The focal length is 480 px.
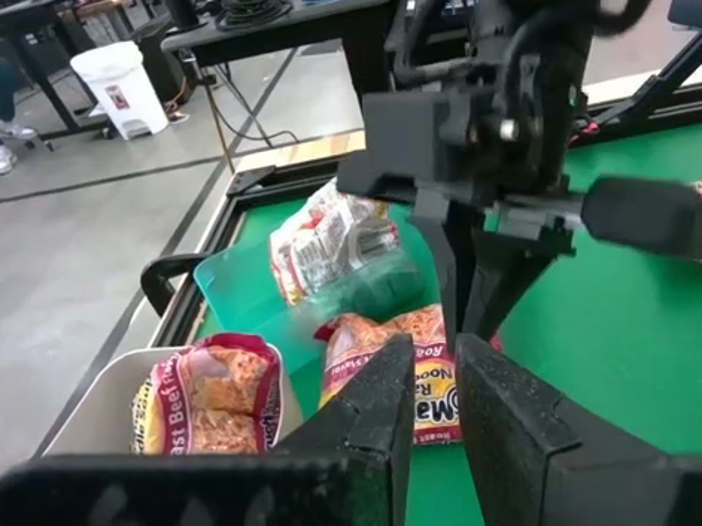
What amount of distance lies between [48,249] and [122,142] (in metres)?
1.38

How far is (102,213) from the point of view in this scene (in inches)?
113.26

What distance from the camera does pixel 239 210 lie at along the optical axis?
645 mm

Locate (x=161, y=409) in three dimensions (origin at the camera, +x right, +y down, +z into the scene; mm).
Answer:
(-115, 90, 304)

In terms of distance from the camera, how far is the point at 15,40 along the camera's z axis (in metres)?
3.60

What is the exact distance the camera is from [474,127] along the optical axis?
0.16 m

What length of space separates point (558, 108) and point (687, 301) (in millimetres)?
241

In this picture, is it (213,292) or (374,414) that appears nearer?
(374,414)

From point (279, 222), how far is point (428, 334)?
1.015 feet

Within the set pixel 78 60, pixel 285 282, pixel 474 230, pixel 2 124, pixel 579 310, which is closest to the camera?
pixel 474 230

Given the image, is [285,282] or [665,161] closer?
[285,282]

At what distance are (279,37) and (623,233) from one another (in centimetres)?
88.8

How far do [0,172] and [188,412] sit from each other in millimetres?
4486

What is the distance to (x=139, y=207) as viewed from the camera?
2.81 m

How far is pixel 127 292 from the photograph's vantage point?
85.54 inches

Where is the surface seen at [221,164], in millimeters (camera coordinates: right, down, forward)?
(-774, -592, 2985)

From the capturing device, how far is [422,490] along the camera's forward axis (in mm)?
299

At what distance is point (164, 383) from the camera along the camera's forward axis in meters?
0.30

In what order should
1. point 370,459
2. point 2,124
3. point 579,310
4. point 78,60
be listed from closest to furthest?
point 370,459, point 579,310, point 78,60, point 2,124

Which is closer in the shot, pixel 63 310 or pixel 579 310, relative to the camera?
pixel 579 310

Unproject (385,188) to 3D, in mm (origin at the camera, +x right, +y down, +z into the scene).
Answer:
(20, -42, 271)

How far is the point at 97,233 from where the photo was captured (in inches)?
106.47
